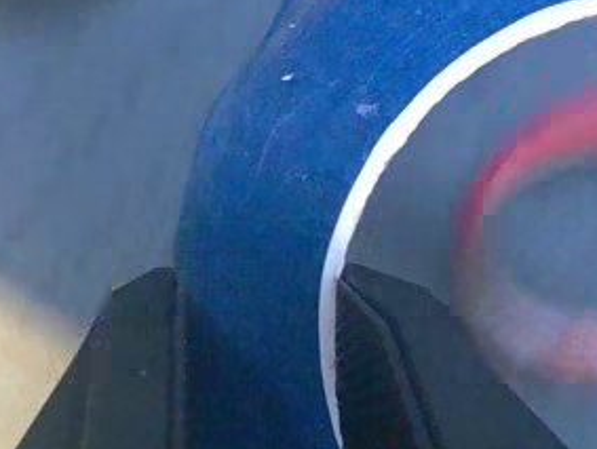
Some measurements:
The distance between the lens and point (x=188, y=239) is 101 millimetres.
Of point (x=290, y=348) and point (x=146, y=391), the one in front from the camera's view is point (x=146, y=391).
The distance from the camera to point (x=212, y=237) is 98 millimetres.
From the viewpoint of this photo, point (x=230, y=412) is 96 millimetres away.
